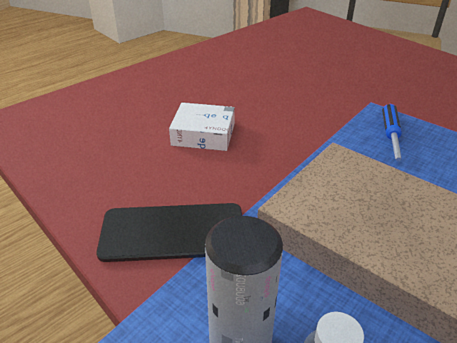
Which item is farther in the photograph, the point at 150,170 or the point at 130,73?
the point at 130,73

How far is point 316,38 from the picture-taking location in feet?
3.003

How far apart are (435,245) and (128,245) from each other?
305mm

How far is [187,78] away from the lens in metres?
0.770

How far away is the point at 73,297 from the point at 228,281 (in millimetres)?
1282

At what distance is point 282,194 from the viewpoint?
47.4 cm

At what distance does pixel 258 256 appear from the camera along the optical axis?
28.5 centimetres

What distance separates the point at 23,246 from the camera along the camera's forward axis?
5.207 feet

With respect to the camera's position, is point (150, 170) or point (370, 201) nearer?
point (370, 201)

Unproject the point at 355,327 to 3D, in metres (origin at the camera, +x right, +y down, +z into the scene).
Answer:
(0.084, 0.103, 0.288)

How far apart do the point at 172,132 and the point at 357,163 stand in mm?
246

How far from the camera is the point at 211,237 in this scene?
0.975ft

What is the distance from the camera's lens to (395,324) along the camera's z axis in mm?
395

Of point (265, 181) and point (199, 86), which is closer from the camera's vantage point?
point (265, 181)

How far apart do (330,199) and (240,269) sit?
21.8 centimetres

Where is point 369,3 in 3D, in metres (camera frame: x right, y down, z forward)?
(0.838, -0.999, 2.599)

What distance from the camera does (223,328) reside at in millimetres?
324
